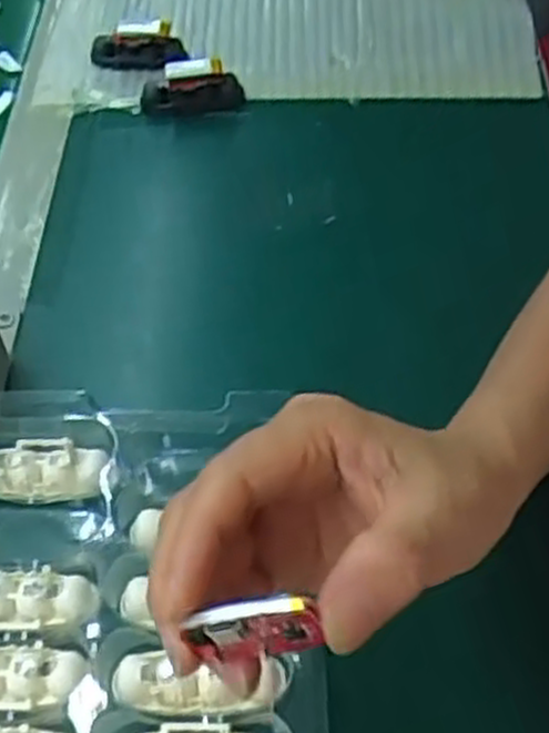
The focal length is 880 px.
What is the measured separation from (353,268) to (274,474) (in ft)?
1.01

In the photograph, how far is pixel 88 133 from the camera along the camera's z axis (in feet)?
1.86

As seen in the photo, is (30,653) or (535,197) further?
(535,197)

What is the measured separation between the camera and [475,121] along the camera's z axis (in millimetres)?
561

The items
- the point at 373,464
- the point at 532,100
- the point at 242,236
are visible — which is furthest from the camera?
the point at 532,100

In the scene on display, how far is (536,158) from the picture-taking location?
22.35 inches

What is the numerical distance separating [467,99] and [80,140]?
0.24 meters

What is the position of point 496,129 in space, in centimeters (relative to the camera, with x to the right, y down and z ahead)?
(13.6, -14.5, 56.1)

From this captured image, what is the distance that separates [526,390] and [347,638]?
14.8 cm

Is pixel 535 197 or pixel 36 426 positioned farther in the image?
pixel 535 197

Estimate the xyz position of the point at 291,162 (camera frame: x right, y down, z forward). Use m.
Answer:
(0.010, -0.122, 0.543)

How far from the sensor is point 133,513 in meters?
0.38

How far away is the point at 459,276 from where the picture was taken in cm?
56.5

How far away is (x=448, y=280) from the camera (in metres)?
0.56

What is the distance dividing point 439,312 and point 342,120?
0.13 meters

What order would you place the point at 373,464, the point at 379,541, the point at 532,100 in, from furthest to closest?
the point at 532,100
the point at 373,464
the point at 379,541

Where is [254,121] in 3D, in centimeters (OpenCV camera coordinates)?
(-1.3, -15.3, 56.5)

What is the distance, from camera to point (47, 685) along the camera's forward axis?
1.085ft

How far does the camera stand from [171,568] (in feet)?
0.76

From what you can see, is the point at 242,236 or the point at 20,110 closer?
the point at 242,236

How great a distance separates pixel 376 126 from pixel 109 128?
0.552 ft

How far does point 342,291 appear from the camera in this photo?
0.54 meters

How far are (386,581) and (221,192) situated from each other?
1.180ft
